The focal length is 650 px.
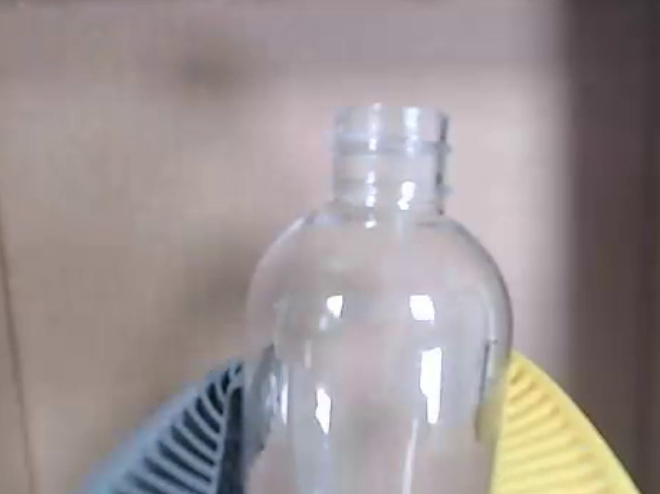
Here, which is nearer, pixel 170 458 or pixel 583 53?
pixel 170 458

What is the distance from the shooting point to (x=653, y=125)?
157 mm

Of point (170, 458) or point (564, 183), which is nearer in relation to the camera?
point (170, 458)

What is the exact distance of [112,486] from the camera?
0.112 meters

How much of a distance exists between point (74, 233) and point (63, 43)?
0.041 meters

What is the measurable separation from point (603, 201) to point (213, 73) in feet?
0.316

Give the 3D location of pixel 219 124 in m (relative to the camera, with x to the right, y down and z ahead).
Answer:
(-0.025, -0.028, 0.147)

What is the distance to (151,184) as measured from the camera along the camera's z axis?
0.147 m

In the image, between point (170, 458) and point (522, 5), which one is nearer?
point (170, 458)

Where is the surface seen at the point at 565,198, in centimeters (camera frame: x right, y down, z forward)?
(5.7, -1.2, 15.5)

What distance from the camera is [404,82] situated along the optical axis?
15.0cm

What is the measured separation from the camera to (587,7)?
0.503 feet

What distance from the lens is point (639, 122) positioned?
0.156 meters

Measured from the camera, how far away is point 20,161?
14.4 cm

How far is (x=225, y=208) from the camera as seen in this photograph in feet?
0.487

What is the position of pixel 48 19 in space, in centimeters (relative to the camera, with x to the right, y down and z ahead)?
(-6.0, -4.9, 14.3)

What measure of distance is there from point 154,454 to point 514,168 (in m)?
0.101

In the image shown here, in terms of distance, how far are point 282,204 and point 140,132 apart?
35mm

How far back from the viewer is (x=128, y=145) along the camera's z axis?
146mm

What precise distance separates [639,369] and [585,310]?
0.82 inches

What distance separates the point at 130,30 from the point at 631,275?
13.0cm
